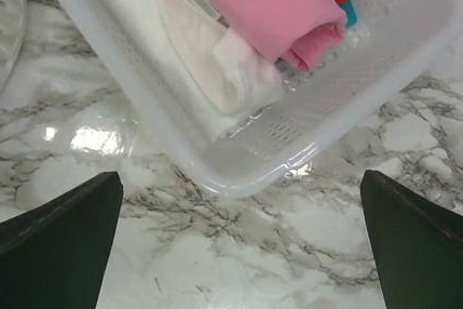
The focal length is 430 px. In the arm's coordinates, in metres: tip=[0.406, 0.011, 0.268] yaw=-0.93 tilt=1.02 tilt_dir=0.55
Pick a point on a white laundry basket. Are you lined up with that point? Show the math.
White laundry basket: at (412, 9)
Where the gripper would land if lowered straight down: (218, 185)
Gap right in the picture ≈ 0.170 m
Gap up in the picture ≈ 0.149 m
Picture right, in the arm's axes = (cos(yaw), sin(yaw)) = (cos(-0.93), sin(-0.93)) = (0.598, -0.802)
Picture up, in the arm's axes = (-sin(yaw), cos(yaw)) = (0.802, 0.598)
Move = gap right · picture right + gap up · picture up = 0.170 · (0.598, -0.802) + 0.149 · (0.802, 0.598) = (0.221, -0.047) m
Goal = tip + move = (0.406, 0.011) + (0.221, -0.047) = (0.627, -0.036) m
Length of the move = √(0.221² + (-0.047)²) = 0.226 m
Lined up (within 0.02 m)? 0.226 ≥ 0.02, so no
